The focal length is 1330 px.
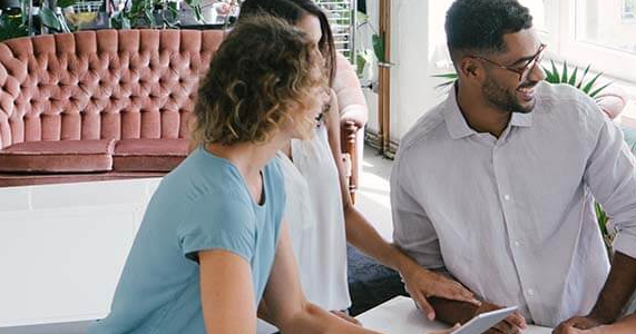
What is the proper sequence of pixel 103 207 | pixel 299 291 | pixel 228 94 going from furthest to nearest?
pixel 103 207 > pixel 299 291 > pixel 228 94

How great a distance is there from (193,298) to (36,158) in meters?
5.33

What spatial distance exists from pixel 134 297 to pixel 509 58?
45.5 inches

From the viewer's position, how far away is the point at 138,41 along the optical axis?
8497 millimetres

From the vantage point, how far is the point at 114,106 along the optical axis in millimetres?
8365

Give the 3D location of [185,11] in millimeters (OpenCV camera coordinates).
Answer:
(-1008, -1183, 10215)

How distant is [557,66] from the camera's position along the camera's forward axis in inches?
306

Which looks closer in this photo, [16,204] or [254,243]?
[254,243]

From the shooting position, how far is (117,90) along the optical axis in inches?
329

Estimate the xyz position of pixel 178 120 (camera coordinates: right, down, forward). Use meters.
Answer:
(-0.87, -0.29, 8.39)

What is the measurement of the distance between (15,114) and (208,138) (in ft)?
19.5

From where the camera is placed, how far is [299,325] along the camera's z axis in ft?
9.05

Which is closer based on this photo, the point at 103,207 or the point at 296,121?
the point at 296,121

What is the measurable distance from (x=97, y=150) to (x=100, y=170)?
0.13m

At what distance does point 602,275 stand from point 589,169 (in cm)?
29

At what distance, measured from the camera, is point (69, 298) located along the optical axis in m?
5.45

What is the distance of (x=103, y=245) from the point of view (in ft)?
17.9

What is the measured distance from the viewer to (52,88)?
8269mm

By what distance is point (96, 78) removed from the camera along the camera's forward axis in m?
8.35

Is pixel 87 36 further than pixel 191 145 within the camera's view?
Yes

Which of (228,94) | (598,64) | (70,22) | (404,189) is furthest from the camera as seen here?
(70,22)

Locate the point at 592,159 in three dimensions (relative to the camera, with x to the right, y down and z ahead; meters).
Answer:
(0.67, -0.02, 3.25)

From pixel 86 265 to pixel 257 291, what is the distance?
10.1 feet
